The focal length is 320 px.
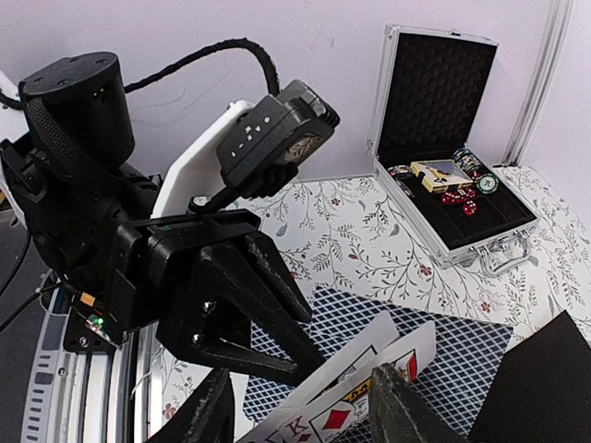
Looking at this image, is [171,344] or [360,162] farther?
[360,162]

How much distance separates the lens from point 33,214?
0.571 ft

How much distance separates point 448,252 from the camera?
1.125 feet

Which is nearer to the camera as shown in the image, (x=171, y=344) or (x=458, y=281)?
(x=171, y=344)

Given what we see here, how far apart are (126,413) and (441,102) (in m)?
0.588

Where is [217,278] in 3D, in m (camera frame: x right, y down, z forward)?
(-0.033, 0.025, 0.127)

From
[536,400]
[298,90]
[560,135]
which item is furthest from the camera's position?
[560,135]

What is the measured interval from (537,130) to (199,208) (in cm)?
68.4

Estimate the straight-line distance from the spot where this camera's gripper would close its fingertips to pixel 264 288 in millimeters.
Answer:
51

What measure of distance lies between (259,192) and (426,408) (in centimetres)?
10.8

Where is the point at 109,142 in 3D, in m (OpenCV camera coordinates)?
(-0.101, -0.041, 0.145)

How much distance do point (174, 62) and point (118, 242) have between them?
1.189 ft

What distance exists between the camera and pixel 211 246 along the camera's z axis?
0.131m

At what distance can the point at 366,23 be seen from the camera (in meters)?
0.383

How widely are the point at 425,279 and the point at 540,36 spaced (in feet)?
1.727

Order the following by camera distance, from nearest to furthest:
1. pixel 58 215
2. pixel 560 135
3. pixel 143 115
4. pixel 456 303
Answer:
pixel 58 215 → pixel 456 303 → pixel 143 115 → pixel 560 135

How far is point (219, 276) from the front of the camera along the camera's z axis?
0.417ft

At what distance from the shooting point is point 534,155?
53.5cm

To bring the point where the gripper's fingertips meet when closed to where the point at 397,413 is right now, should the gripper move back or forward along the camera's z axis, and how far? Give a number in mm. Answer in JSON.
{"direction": "back", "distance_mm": 26}

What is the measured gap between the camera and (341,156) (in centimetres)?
54.1

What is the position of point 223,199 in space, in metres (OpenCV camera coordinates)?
(-0.035, -0.009, 0.148)

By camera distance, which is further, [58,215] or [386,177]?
[386,177]

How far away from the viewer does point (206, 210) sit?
15.5 cm

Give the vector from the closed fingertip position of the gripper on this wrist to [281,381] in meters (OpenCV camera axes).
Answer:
(-0.009, 0.023, 0.039)

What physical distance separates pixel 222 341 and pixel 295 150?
0.328ft

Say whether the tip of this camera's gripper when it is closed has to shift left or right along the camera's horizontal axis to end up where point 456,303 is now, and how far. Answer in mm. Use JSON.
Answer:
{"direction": "right", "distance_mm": 186}

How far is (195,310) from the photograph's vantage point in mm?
133
